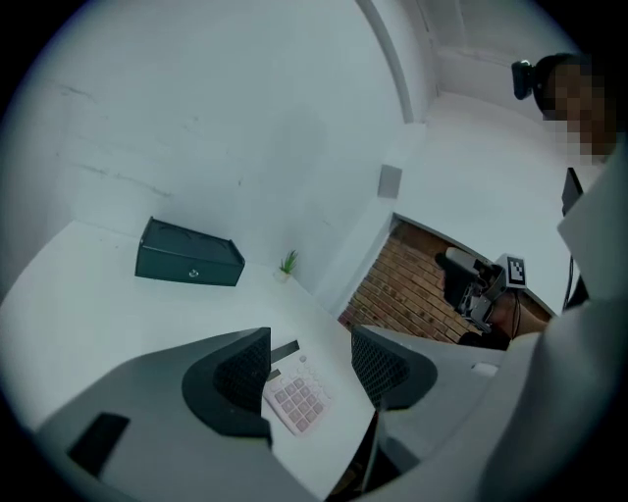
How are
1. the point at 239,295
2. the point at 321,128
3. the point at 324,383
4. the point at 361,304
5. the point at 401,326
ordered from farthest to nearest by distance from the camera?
the point at 361,304
the point at 401,326
the point at 321,128
the point at 239,295
the point at 324,383

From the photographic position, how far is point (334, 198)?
0.762 meters

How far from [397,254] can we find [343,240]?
481mm

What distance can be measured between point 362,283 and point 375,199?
0.704m

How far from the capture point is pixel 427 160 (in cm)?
92.3

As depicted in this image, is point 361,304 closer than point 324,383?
No

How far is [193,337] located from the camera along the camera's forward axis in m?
0.194

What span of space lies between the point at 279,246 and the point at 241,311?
37.6cm

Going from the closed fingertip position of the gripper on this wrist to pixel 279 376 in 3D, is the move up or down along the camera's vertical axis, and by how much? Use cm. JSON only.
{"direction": "down", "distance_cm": 16.6}

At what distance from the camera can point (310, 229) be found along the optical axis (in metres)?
0.757

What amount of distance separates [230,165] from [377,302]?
1.259m

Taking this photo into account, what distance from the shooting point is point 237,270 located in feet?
1.223

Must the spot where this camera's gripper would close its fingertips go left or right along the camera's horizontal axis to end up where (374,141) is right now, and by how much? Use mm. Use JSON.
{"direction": "right", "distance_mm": 355}

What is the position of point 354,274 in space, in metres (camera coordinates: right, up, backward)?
(0.294, -0.168, -1.078)

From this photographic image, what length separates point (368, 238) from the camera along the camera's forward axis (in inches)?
41.39

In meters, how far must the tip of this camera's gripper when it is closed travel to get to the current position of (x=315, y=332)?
0.351

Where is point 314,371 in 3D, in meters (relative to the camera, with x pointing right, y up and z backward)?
(-0.002, -0.252, -0.262)

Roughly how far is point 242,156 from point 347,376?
674 millimetres

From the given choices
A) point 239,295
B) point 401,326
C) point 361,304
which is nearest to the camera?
point 239,295

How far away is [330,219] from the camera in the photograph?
82.6 cm

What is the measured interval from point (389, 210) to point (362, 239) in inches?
11.85

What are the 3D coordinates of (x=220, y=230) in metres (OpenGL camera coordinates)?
(-0.320, 0.070, -0.447)

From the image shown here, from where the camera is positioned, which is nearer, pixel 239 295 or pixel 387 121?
pixel 239 295

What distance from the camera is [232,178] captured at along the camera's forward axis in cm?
39.8

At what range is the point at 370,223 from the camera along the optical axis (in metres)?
1.065

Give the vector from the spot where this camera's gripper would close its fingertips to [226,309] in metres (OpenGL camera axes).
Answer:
(-0.217, -0.082, -0.194)

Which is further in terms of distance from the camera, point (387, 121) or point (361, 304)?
point (361, 304)
